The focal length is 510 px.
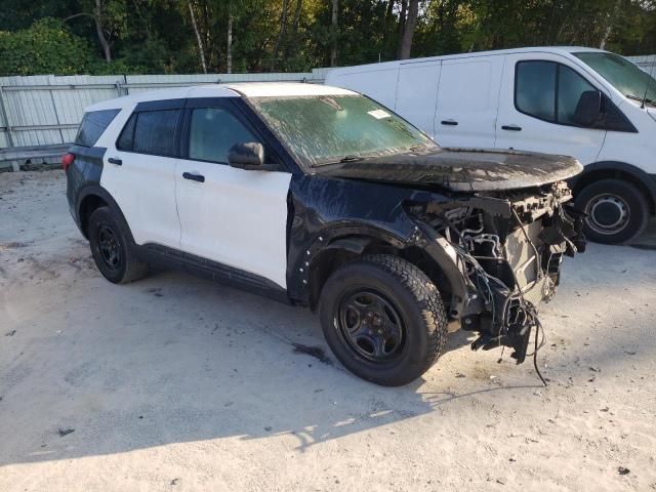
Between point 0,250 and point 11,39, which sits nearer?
point 0,250

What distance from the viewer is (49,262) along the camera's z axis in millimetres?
5848

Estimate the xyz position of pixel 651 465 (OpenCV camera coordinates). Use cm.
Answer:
(160, 109, 255)

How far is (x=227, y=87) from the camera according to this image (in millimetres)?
3977

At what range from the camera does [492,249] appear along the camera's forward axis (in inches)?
119

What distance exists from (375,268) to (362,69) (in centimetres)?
546

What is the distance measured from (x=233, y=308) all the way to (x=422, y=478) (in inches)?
97.9

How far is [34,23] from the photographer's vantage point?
16.5 meters

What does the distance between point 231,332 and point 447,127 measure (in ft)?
13.8

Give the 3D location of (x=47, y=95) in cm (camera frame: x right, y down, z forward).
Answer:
(-711, -381, 1302)

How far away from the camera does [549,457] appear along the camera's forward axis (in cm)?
262

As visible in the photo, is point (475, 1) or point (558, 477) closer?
point (558, 477)

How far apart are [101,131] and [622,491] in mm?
4979

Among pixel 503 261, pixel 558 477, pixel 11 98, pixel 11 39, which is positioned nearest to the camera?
pixel 558 477

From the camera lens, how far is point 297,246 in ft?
11.3

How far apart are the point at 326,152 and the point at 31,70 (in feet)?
51.8

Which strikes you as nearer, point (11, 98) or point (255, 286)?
point (255, 286)

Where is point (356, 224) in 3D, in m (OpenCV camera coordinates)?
(0.17, -0.13, 3.12)

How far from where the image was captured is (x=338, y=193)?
10.6ft

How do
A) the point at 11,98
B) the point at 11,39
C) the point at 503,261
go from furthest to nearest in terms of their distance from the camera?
the point at 11,39 > the point at 11,98 > the point at 503,261

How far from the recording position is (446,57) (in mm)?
6617

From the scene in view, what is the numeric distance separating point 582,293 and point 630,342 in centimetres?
89

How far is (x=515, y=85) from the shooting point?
6.18 metres
